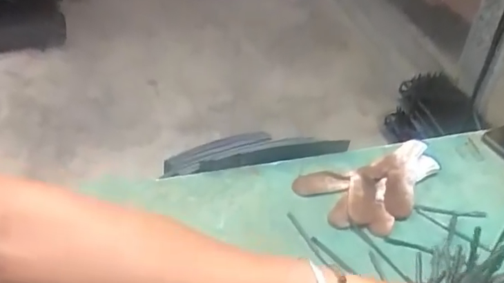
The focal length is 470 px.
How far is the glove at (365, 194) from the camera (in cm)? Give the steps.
Edges: (292, 189), (427, 146)
Real span: about 16.6 cm
Span in pixels = sqrt((427 - 292)^2 + (189 - 146)^2) = 142 px
Distance = focal length * real span / span in pixels = 470 * 16.6 / 142 = 54.9 cm
